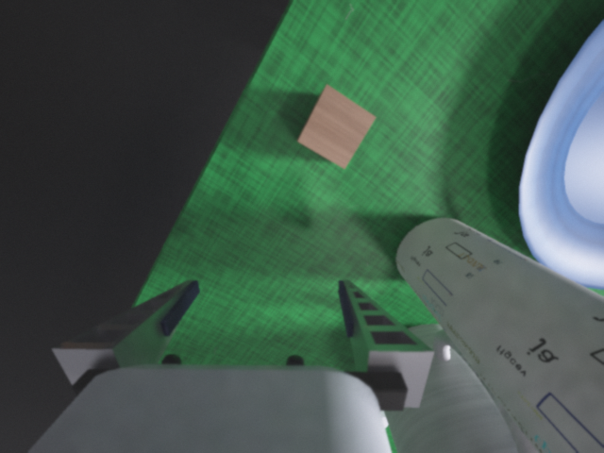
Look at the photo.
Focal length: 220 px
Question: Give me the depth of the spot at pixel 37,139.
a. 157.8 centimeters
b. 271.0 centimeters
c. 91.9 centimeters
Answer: c.

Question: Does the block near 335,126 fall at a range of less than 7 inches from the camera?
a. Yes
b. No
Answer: a.

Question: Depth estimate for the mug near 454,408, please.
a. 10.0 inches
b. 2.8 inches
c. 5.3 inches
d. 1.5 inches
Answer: c.

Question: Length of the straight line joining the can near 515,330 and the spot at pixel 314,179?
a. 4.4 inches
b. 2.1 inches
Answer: a.

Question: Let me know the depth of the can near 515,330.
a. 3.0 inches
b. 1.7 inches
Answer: a.

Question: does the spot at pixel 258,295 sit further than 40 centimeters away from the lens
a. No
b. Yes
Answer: a.

